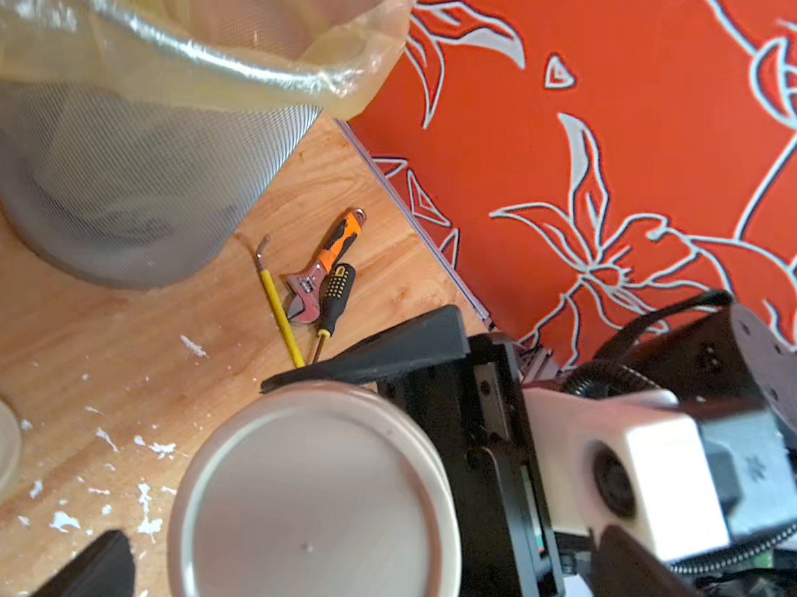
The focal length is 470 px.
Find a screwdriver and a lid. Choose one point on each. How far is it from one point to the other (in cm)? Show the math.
Screwdriver: pixel (339, 281), depth: about 55.2 cm
Lid: pixel (316, 550), depth: about 11.5 cm
Offset across the image: about 6.9 cm
Depth offset = 55.2 - 11.5 = 43.7 cm
Straight-line distance = sqrt(offset across the image^2 + depth offset^2) = sqrt(6.9^2 + 43.7^2) = 44.2 cm
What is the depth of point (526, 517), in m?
0.170
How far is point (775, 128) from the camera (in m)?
0.491
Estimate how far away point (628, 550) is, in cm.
8.5
